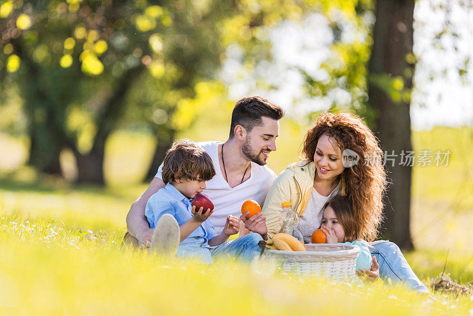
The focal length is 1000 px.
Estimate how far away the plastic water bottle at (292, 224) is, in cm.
857.8
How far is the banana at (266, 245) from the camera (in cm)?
731.6
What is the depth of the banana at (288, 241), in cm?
738.7
